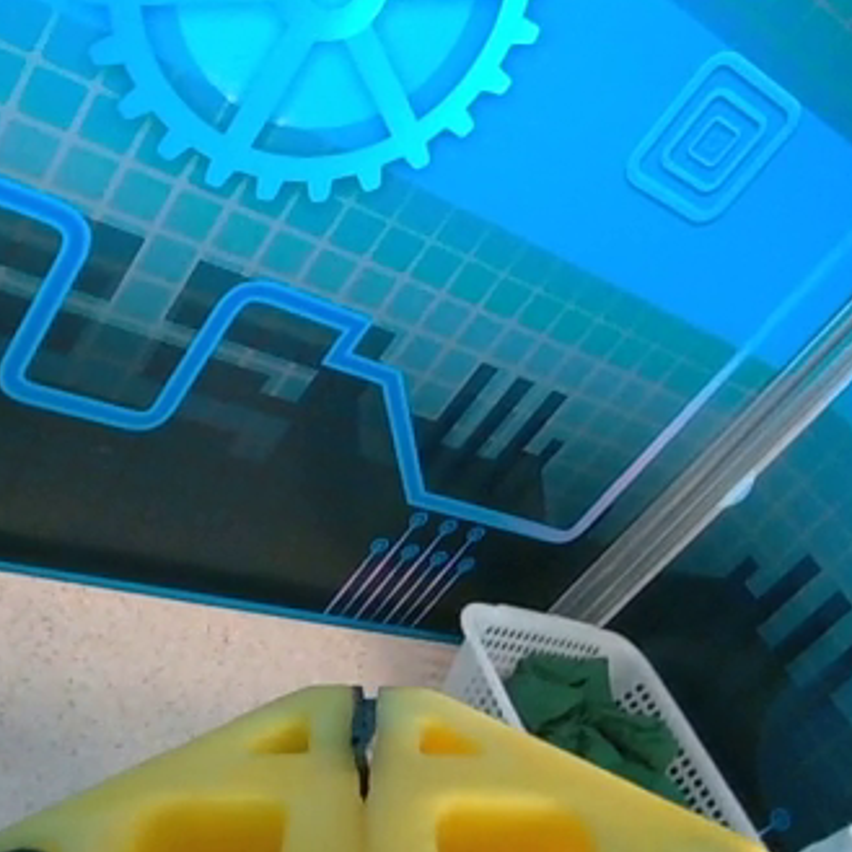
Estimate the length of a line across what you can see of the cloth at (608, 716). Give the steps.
Actual size ≈ 16.3 cm
Edges: (517, 671), (677, 751)
Apparent size = √((677 - 517)² + (751 - 671)²) = 179 px
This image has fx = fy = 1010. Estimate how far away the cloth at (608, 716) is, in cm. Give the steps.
Distance from the camera = focal length × actual size / apparent size = 1010 × 16.3 / 179 = 92.0 cm
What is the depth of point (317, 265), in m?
0.707
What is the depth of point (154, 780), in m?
0.072
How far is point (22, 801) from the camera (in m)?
0.627
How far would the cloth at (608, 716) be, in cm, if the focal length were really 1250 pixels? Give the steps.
Distance from the camera = focal length × actual size / apparent size = 1250 × 16.3 / 179 = 113.8 cm
